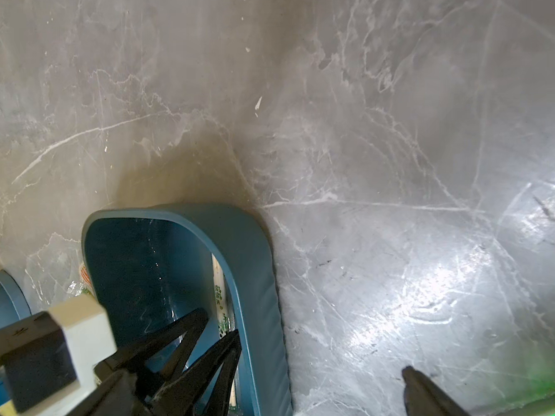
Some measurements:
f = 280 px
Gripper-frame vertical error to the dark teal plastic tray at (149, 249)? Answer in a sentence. It's 5.6 cm down in the gripper's frame.
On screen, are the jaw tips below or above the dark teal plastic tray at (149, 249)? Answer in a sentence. In the photo, the jaw tips are below the dark teal plastic tray at (149, 249).
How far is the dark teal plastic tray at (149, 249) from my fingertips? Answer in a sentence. It measures 21.3 cm.
